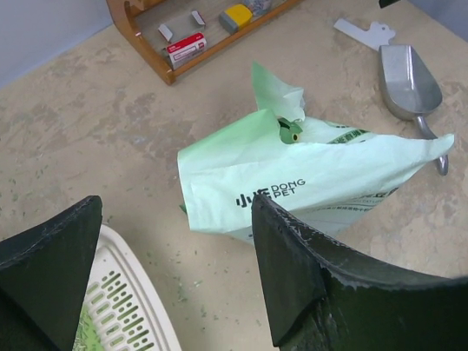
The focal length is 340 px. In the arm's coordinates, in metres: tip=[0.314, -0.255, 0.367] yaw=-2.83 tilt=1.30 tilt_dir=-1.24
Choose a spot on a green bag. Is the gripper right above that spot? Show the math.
Green bag: pixel (327, 177)
Where the gripper would land: (200, 279)
Offset right in the picture ≈ 0.127 m
Offset up in the picture ≈ 0.071 m
Picture right, in the arm's axes = (cos(yaw), sin(yaw)) = (cos(-2.83), sin(-2.83)) = (-0.952, -0.307)
Picture up, in the arm's axes = (-sin(yaw), cos(yaw)) = (0.307, -0.952)
Move = offset right * picture right + offset up * picture up = 0.127 * (-0.952, -0.307) + 0.071 * (0.307, -0.952) = (-0.099, -0.107) m
Target = tip + move = (0.314, -0.255) + (-0.099, -0.107) = (0.215, -0.362) m
Distance to move = sqrt((-0.099)^2 + (-0.107)^2) = 0.146 m
Lined up (within 0.02 m)? 0.146 >= 0.02, so no
